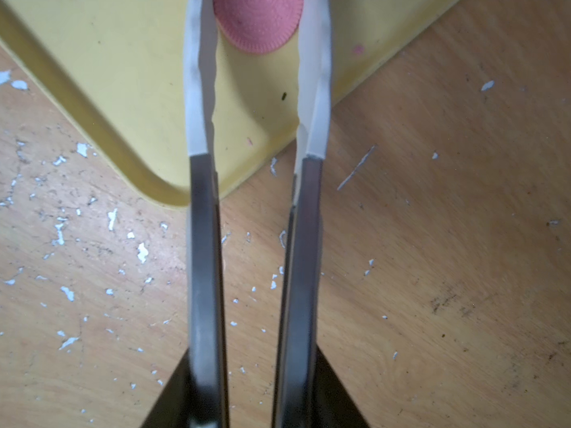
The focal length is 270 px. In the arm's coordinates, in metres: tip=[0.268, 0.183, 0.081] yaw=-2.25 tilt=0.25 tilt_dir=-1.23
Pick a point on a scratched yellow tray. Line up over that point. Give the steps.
Scratched yellow tray: pixel (89, 22)
Where the gripper would land: (231, 260)
Error right in the picture ≈ -0.064 m
Error up in the picture ≈ 0.116 m
Picture right, in the arm's axes = (cos(yaw), sin(yaw)) = (cos(-2.25), sin(-2.25)) = (-0.628, -0.778)
Picture up, in the arm's axes = (-sin(yaw), cos(yaw)) = (0.778, -0.628)
Move = error right × picture right + error up × picture up = -0.064 × (-0.628, -0.778) + 0.116 × (0.778, -0.628) = (0.130, -0.023) m
New position = tip + move = (0.268, 0.183) + (0.130, -0.023) = (0.398, 0.160) m
Distance to move = √(0.130² + (-0.023)²) = 0.132 m
Lined up before moving (within 0.02 m)? 0.132 ≥ 0.02, so no
